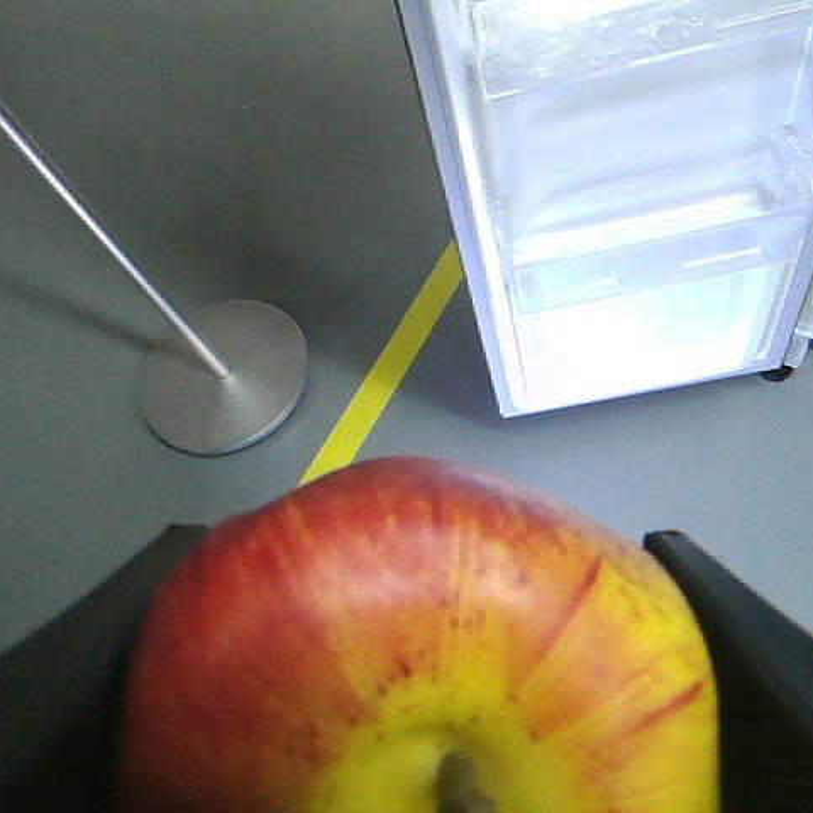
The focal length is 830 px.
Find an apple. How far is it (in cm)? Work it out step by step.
Position in the image: (410, 636)
Opposite edges: (141, 635), (700, 635)
Span in the image = 700 − 141 = 559 px
Physical span ≈ 6.1 cm
Depth = focal length × physical span / span in the image = 830 × 6.1 / 559 = 9.1 cm
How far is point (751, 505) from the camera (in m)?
1.099
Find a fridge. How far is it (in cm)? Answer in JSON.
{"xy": [696, 190], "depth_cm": 80.9}
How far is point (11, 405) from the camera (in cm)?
142.9
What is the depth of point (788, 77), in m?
0.700
